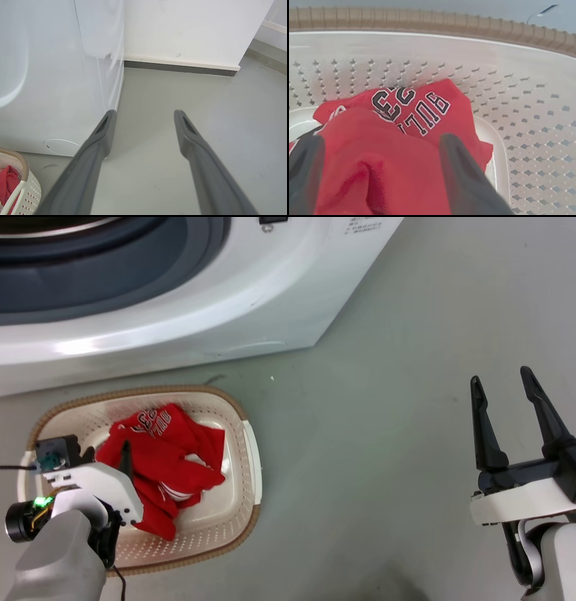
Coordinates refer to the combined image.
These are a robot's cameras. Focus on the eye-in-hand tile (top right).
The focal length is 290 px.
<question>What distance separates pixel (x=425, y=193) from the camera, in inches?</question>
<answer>7.4 inches.</answer>
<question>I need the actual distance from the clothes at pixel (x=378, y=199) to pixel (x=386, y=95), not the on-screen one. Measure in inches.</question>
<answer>3.8 inches.</answer>
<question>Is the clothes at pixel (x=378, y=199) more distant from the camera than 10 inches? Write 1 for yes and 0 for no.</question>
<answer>0</answer>
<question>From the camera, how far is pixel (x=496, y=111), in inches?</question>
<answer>11.2 inches.</answer>
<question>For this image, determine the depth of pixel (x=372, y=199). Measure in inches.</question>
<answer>7.3 inches.</answer>
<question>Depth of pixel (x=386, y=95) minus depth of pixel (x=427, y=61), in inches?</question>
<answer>1.5 inches.</answer>
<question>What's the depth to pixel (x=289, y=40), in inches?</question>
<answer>6.4 inches.</answer>
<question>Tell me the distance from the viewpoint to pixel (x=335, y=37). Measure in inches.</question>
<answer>6.7 inches.</answer>
